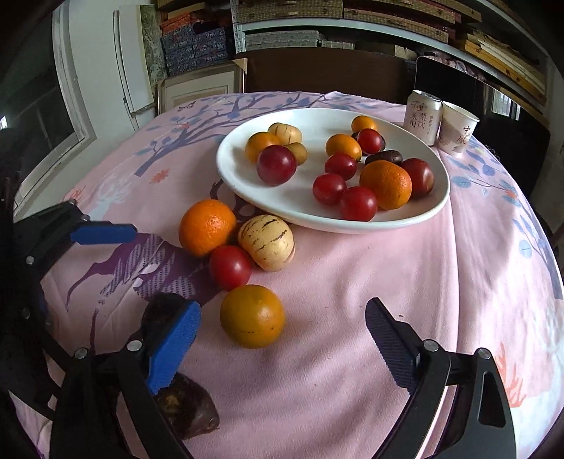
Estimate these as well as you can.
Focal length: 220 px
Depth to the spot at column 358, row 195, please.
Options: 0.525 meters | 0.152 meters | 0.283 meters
0.152 meters
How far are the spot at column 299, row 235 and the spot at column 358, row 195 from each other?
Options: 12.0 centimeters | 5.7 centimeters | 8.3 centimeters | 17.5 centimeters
5.7 centimeters
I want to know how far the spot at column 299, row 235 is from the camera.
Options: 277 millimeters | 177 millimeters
177 millimeters
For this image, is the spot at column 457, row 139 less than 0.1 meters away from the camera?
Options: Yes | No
No
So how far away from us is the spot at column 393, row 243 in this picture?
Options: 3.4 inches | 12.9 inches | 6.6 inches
6.6 inches
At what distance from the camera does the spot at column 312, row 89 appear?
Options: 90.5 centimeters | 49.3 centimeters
90.5 centimeters
